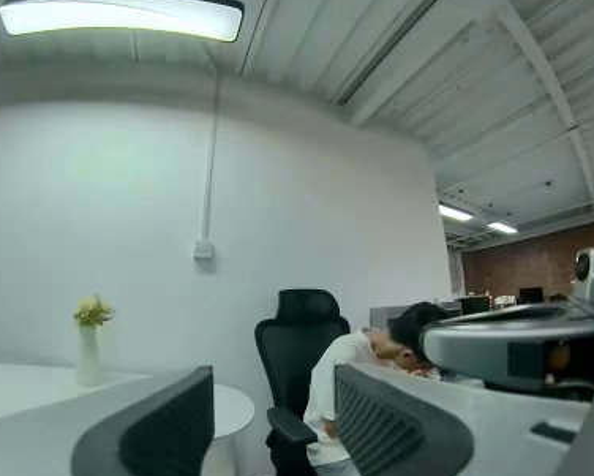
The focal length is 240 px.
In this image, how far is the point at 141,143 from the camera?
1.038 m

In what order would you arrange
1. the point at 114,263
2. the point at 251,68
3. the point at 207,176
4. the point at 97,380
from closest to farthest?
the point at 97,380, the point at 114,263, the point at 207,176, the point at 251,68

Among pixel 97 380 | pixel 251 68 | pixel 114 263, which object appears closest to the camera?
pixel 97 380

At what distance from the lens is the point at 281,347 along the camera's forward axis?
38.51 inches

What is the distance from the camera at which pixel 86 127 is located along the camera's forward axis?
0.922 meters

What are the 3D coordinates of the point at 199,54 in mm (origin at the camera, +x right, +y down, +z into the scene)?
(-574, -1149, 1211)

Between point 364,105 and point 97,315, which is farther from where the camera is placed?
point 364,105

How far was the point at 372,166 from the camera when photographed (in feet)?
5.606

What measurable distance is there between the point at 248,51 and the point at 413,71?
103.2cm

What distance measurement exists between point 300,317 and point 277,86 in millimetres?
1540

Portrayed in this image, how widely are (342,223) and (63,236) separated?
4.748 feet

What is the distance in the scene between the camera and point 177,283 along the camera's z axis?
0.951 meters

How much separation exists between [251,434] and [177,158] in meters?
1.403

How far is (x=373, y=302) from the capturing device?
1.379 m

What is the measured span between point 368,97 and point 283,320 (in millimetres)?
1564

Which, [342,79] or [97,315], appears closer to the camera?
[97,315]

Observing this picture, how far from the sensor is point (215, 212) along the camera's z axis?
43.88 inches

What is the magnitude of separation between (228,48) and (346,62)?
75.7 cm

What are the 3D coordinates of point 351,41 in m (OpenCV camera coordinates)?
(0.350, -1.206, 1.240)

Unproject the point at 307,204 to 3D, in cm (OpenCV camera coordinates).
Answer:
(5.9, -19.1, 135.7)

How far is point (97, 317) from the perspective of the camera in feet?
2.106

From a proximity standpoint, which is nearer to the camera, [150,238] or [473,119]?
[150,238]

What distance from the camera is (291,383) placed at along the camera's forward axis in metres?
0.916
